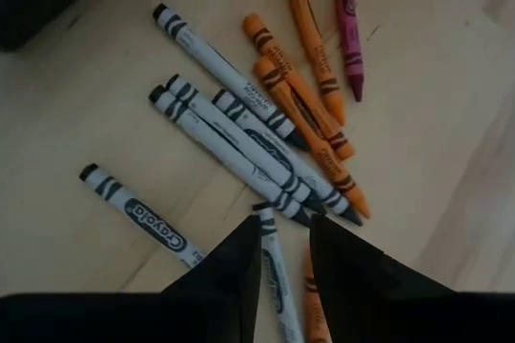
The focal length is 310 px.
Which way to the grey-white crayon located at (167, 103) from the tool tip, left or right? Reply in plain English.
Horizontally, the grey-white crayon located at (167, 103) is offset from the gripper to the left.
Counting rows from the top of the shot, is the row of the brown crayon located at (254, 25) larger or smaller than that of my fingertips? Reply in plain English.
The row number is smaller for the brown crayon located at (254, 25).
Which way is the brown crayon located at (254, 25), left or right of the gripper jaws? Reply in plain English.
Horizontally, the brown crayon located at (254, 25) is offset from the gripper to the left.
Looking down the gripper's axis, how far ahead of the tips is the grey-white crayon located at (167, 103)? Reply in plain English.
Along the tool axis, the grey-white crayon located at (167, 103) sits beyond the tool tip by 3.6 centimetres.
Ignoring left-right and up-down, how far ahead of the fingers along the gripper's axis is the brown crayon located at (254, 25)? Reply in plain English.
Along where the gripper points, the separation between its tips and the brown crayon located at (254, 25) is 6.5 centimetres.
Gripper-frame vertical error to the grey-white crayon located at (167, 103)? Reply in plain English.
Looking through the wrist camera, the vertical separation between the gripper's forward line and the grey-white crayon located at (167, 103) is 3.7 centimetres up.
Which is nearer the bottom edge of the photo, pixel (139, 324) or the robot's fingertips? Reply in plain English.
Pixel (139, 324) is nearer the bottom of the photo than the robot's fingertips.
